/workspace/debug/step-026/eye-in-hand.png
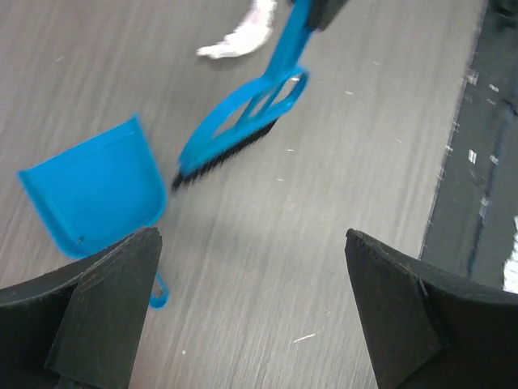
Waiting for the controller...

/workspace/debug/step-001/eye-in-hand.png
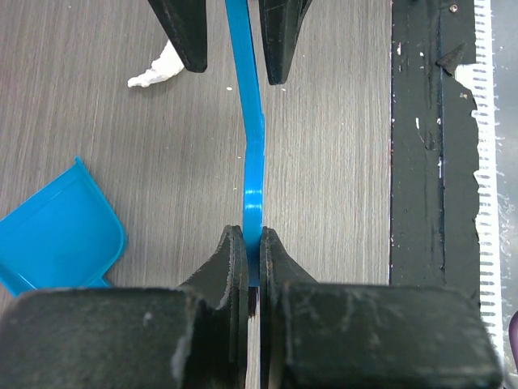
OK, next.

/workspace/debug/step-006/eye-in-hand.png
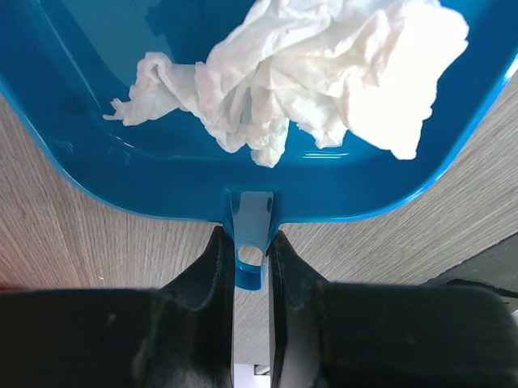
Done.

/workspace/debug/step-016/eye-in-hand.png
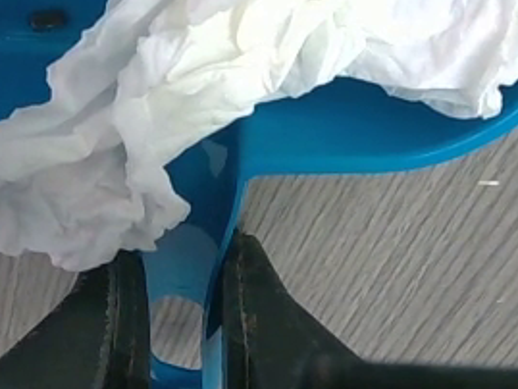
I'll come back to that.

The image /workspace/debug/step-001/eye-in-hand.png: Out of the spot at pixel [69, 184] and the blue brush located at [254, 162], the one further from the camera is the spot at pixel [69, 184].
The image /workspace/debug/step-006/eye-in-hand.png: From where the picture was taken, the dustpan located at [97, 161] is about 10.3cm away.
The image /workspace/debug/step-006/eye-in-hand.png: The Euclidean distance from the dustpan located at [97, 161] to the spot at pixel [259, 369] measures 51.1cm.
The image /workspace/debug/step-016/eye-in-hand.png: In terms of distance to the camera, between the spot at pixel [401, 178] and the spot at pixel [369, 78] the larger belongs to the spot at pixel [401, 178].
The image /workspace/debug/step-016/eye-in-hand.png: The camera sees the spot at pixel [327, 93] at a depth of 11.5cm.
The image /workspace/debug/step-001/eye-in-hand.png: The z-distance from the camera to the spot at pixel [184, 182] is 33.9cm.
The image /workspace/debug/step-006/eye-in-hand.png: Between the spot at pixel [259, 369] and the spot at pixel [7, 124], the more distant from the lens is the spot at pixel [259, 369].
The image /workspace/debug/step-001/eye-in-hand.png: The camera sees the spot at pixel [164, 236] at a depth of 33.0cm.
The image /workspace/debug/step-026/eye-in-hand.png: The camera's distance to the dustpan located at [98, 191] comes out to 32.3cm.
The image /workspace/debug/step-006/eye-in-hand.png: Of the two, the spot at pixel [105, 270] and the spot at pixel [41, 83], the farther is the spot at pixel [105, 270].
